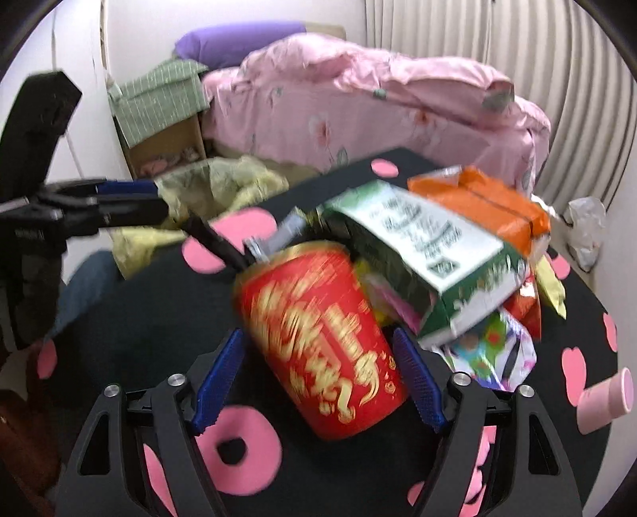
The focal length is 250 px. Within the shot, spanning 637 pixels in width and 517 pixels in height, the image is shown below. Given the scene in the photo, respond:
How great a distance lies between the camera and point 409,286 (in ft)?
0.438

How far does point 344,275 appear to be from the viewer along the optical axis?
0.116 metres

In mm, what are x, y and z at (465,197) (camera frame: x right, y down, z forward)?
(149, -71, 211)

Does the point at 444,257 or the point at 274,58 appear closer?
the point at 444,257

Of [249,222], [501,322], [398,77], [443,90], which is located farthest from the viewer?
[398,77]

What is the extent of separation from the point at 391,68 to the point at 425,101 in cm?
11.8

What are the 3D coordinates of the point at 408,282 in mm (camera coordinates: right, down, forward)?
(52, 8, 135)

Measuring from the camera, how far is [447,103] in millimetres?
320

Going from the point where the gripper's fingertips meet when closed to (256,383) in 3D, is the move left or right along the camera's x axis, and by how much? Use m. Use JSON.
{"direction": "left", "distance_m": 0.040}

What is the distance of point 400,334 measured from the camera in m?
0.103

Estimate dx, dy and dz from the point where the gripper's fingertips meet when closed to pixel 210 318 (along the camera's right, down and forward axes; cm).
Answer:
(-7.9, 0.0, 3.3)

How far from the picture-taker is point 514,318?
0.106 m

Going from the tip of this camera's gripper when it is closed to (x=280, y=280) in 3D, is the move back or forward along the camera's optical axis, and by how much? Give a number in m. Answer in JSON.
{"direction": "back", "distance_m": 0.025}

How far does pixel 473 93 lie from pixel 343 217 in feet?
1.117

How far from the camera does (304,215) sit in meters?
0.234

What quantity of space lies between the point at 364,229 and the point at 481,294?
0.089 meters

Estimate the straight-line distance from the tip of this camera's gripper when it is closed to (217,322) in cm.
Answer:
7.9

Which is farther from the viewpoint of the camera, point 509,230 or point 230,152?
point 230,152

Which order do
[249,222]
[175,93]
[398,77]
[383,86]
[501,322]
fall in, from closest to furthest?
[501,322]
[249,222]
[398,77]
[383,86]
[175,93]

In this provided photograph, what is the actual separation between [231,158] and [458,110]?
4.505 ft

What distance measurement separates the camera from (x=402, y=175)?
0.309 metres

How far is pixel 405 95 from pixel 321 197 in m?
0.336

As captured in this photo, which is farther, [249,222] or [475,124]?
[475,124]

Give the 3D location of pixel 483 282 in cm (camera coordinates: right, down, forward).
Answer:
(8.2, 0.8, 10.3)

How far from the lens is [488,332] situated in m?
0.109

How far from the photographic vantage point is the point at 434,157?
405mm

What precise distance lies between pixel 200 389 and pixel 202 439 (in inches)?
3.20
